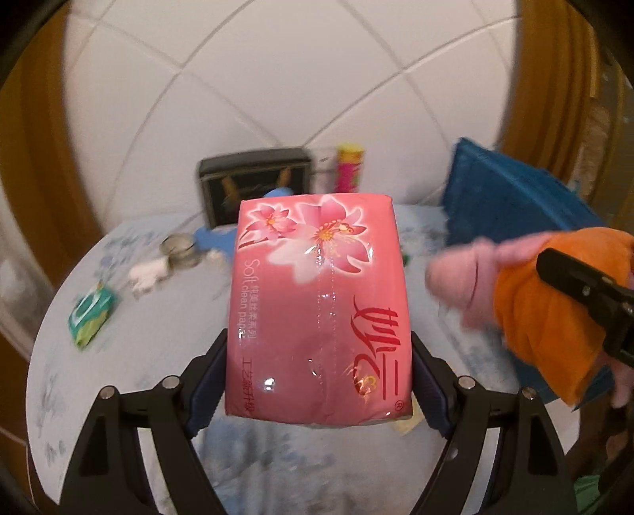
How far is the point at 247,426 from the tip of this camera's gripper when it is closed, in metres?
0.270

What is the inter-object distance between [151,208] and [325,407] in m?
0.837

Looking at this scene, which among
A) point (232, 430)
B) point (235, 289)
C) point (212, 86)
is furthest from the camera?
point (212, 86)

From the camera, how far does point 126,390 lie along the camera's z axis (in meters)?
0.287

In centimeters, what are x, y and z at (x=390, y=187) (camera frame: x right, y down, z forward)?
(24.9, -26.4, 74.7)

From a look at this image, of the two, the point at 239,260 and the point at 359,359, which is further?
the point at 239,260

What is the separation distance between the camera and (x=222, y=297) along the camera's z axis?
456 millimetres

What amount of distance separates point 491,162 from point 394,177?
15.49 inches

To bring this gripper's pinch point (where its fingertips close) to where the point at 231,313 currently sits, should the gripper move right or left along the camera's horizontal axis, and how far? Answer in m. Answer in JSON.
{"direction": "left", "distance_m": 0.036}

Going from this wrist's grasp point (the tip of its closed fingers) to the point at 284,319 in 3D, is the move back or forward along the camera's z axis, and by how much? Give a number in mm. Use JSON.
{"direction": "back", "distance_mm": 34}

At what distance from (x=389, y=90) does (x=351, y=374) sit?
0.715 metres

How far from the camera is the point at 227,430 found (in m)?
0.279

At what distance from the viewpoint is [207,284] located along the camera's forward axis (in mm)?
477

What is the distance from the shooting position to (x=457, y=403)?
0.205 feet

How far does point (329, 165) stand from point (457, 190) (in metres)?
0.368

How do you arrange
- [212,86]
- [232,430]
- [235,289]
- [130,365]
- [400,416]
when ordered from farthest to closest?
1. [212,86]
2. [130,365]
3. [232,430]
4. [235,289]
5. [400,416]

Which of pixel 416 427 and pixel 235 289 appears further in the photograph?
pixel 416 427

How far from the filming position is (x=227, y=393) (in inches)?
3.40

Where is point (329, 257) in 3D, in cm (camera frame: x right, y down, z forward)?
(0.6, -0.4, 10.6)

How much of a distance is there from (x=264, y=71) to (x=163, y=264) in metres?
0.529

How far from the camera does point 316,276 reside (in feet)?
0.337

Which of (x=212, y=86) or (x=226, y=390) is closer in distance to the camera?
(x=226, y=390)

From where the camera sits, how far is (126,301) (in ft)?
1.387

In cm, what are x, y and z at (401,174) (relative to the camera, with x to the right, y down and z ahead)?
(27.9, -30.4, 71.6)

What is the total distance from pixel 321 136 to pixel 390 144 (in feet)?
0.691

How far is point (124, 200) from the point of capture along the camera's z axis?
61.3 cm

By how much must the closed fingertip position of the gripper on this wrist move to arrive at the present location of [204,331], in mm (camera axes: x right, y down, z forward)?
(-201, 80, 268)
